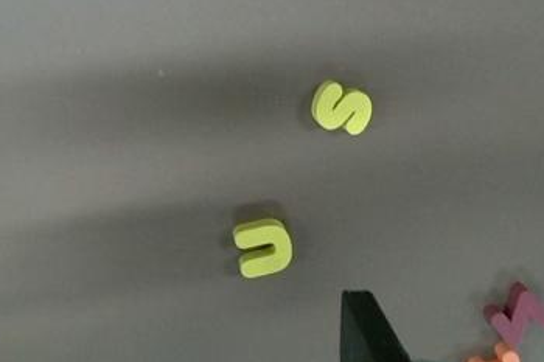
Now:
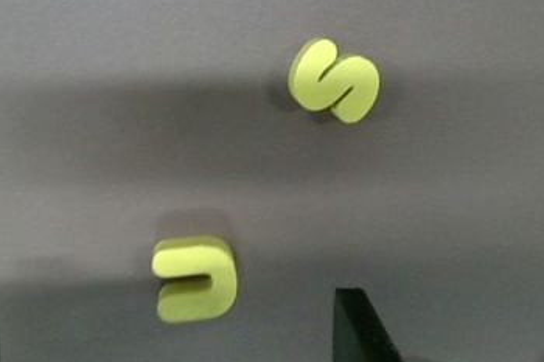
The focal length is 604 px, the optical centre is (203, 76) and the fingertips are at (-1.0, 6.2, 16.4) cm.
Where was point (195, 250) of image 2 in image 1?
[261, 229]
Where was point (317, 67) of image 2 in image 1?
[331, 101]
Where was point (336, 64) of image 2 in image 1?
[343, 98]
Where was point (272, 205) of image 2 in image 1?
[309, 193]
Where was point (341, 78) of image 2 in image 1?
[347, 106]
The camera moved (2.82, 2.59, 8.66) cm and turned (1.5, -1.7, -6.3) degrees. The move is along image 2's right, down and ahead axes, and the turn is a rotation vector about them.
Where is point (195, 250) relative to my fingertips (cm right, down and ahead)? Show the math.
In image 1: (261, 229)
Lens distortion: small
With the camera's turn undone = (261, 229) rotated by (-1.5, 1.7, 6.3) degrees = (261, 253)
Disparity in x = 261 - 195 = 66 px
Pixels from centre = 261 - 203 = 58 px
Depth = (focal length × move right - pixels from centre × move ahead) / disparity = (604 × 2.82 - 58 × 8.66) / 66 = (1703.28 - 502.28) / 66 = 1201 / 66 = 18.2 cm
Right of the camera = (x - centre x) × depth / focal length = (195 - 203) × 18.2 / 604 = -0.2 cm
Down from the camera = (y - centre y) × depth / focal length = (250 - 76) × 18.2 / 604 = 5.2 cm
Offset = (right, down, depth) - fingertips = (-0.2, 5.2, 18.2) - (-1.0, 6.2, 16.4) = (0.8, -1.0, 1.8) cm
Between the fingers? no
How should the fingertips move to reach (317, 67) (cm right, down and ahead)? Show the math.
In image 1: (331, 101)
Lens distortion: small
With the camera's turn undone = (331, 101) rotated by (-1.5, 1.7, 6.3) degrees = (346, 132)
Disparity in y = 132 - 67 = 65 px
Pixels from centre = 132 - 76 = 56 px
Depth = (focal length × move down - pixels from centre × move ahead) / disparity = (604 × 2.59 - 56 × 8.66) / 65 = (1564.36 - 484.96) / 65 = 1079.4 / 65 = 16.6 cm
Right of the camera = (x - centre x) × depth / focal length = (317 - 203) × 16.6 / 604 = 3.1 cm
Down from the camera = (y - centre y) × depth / focal length = (67 - 76) × 16.6 / 604 = -0.2 cm
Offset = (right, down, depth) - fingertips = (3.1, -0.2, 16.6) - (-1.0, 6.2, 16.4) = (4.1, -6.4, 0.2) cm
Between the fingers? no
